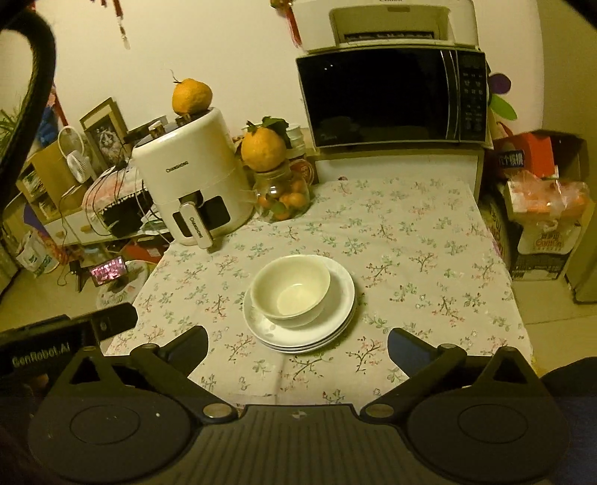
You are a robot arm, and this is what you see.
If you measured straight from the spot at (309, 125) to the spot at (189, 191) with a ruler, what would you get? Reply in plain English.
roughly 318 mm
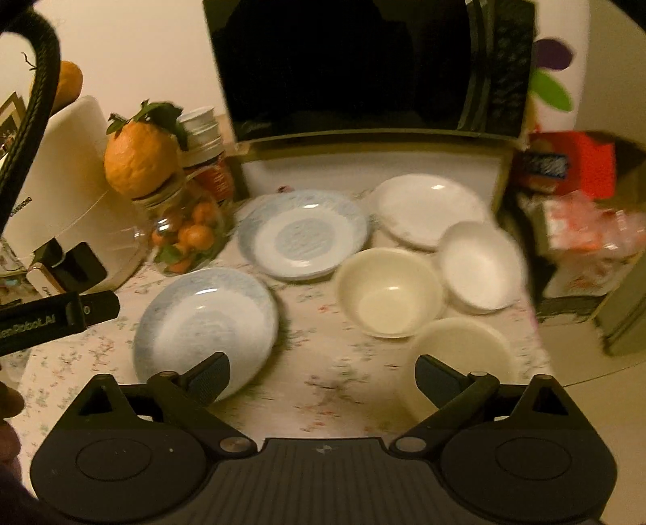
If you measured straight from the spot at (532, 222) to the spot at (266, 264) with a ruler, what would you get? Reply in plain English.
roughly 498 mm
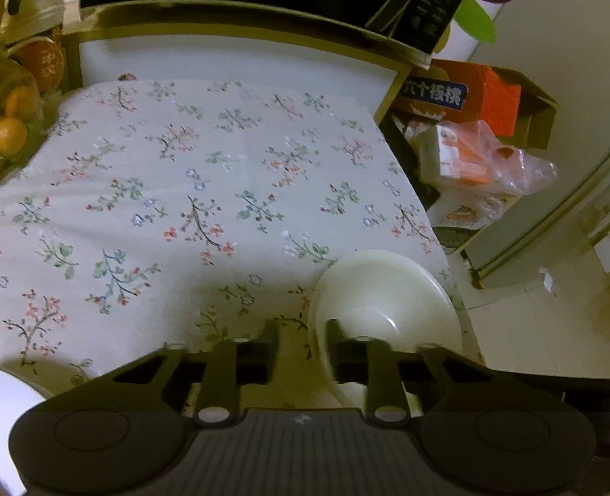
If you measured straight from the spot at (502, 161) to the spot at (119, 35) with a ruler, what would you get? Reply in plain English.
roughly 574 mm
